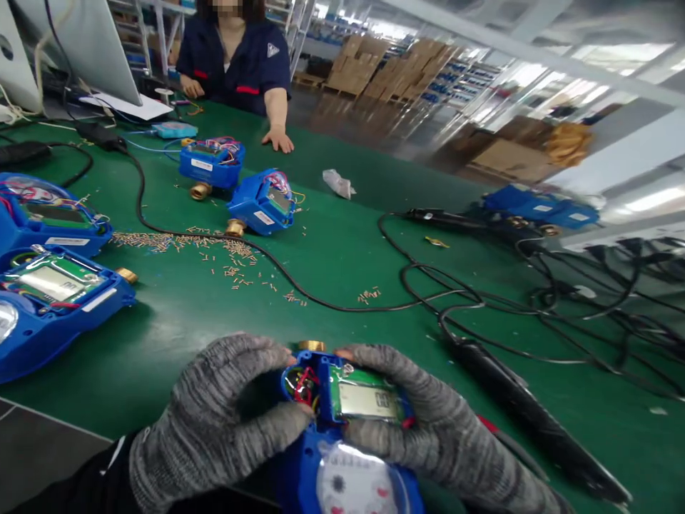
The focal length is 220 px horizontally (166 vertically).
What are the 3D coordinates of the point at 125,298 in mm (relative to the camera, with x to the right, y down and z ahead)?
(-221, 60, 170)

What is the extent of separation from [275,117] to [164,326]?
936 millimetres

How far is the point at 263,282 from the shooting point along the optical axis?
0.332 meters

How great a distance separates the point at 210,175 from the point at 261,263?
241mm

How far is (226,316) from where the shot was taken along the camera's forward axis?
269 mm

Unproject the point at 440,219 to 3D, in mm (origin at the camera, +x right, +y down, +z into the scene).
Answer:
(226, -125, 695)

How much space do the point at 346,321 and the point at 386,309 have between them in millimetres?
84

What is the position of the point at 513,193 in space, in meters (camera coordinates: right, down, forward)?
(0.467, -0.252, 0.898)

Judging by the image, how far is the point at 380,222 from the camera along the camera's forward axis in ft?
2.016

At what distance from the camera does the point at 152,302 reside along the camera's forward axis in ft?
0.756

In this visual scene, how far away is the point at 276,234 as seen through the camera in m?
0.419

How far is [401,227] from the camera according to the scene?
645 mm

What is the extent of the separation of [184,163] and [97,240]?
0.245 m

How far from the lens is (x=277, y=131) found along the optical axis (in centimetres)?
72.5

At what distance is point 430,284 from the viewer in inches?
20.26

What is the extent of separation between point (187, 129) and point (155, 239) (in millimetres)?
536

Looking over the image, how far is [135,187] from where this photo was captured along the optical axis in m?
0.333

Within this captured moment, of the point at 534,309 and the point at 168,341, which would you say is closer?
the point at 168,341

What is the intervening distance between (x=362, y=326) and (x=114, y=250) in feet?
1.360
